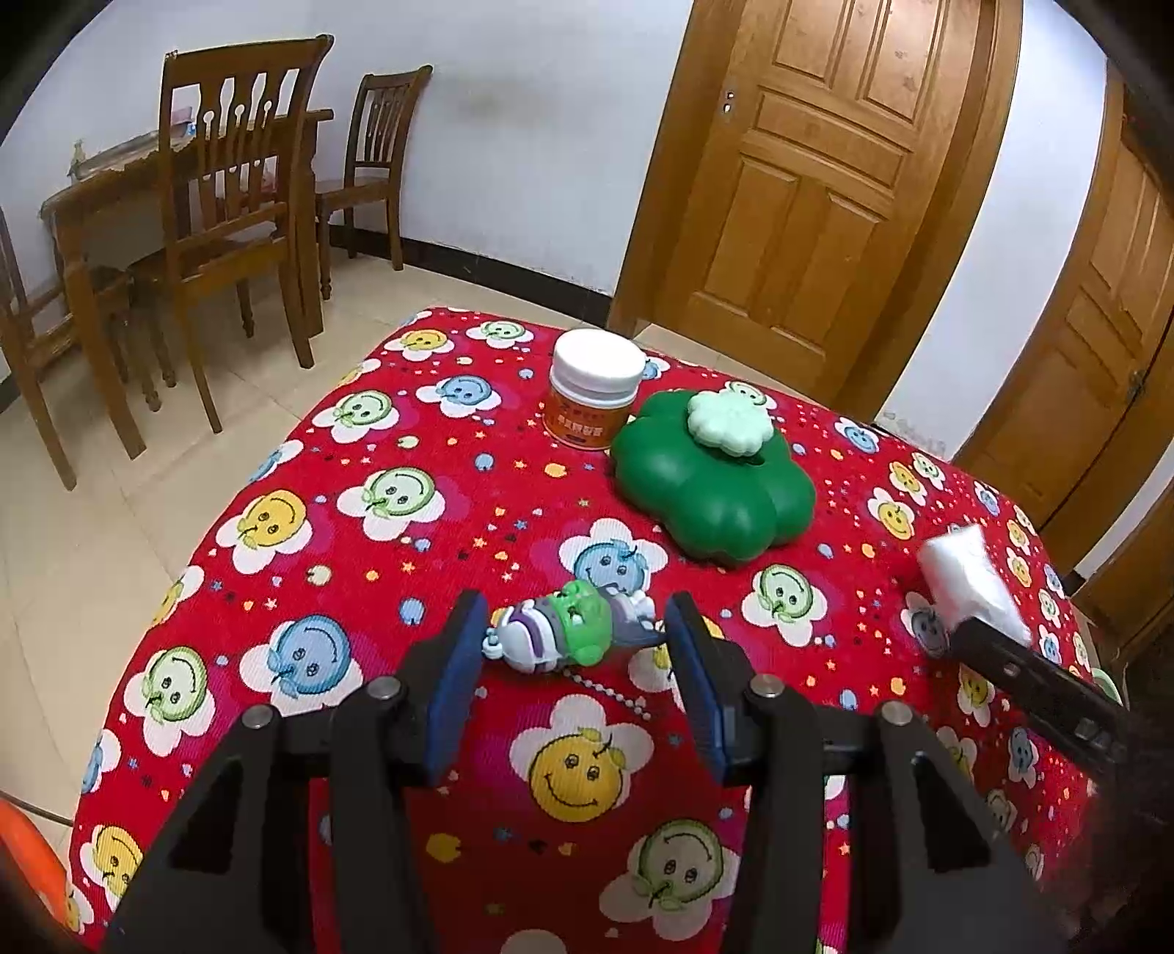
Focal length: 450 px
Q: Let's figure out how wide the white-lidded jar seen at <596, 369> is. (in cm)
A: 3.7 cm.
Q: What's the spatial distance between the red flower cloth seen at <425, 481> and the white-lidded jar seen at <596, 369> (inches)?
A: 3.2 in.
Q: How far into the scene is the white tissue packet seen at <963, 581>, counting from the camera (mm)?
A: 139 mm.
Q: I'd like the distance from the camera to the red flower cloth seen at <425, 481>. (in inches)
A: 6.7 in.
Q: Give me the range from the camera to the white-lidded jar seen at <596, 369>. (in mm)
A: 179 mm.
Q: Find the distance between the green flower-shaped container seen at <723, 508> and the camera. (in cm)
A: 16.4 cm.
